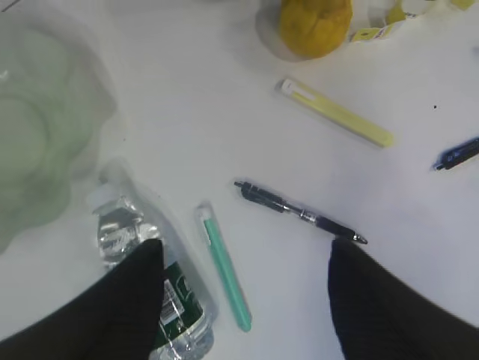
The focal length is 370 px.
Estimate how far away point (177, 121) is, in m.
0.386
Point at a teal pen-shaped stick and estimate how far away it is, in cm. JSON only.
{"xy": [208, 223], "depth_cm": 36.6}
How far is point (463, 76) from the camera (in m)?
0.391
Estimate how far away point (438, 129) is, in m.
0.387
